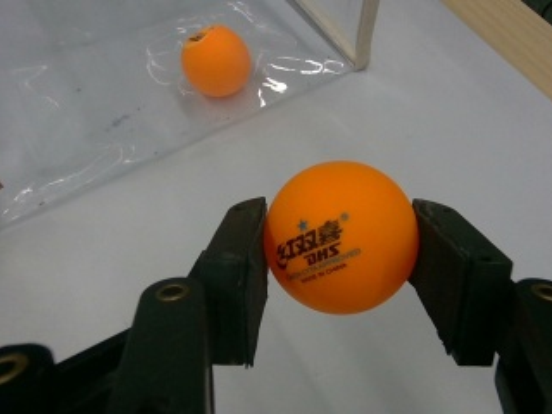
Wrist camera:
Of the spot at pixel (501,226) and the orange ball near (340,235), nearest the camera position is the orange ball near (340,235).
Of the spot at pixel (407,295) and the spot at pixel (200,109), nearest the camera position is the spot at pixel (407,295).
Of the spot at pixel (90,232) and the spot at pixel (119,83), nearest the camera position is the spot at pixel (90,232).
